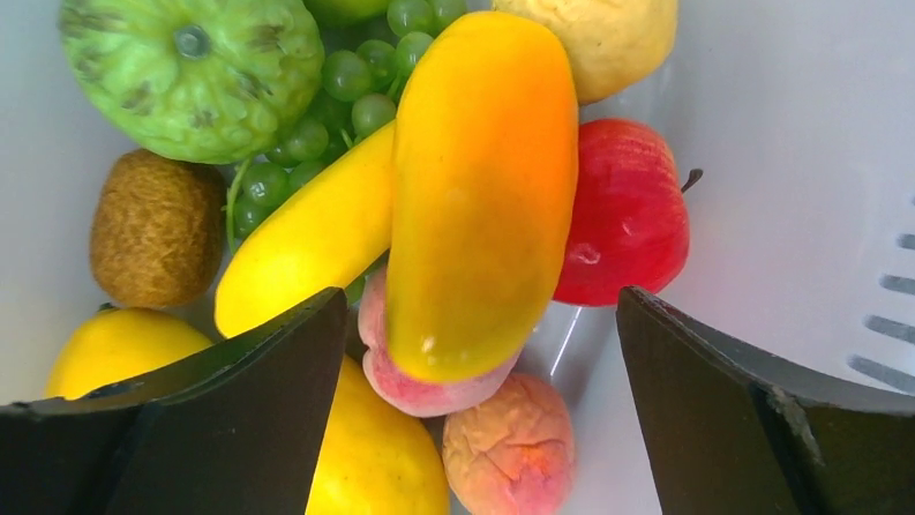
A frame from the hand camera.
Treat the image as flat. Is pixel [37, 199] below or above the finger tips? Pixel [37, 199] appears above the finger tips in the image.
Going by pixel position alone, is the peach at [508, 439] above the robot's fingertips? No.
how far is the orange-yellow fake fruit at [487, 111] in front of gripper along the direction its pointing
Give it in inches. Approximately 1.3 in.
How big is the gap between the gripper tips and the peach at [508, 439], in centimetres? It measures 8.3 cm.
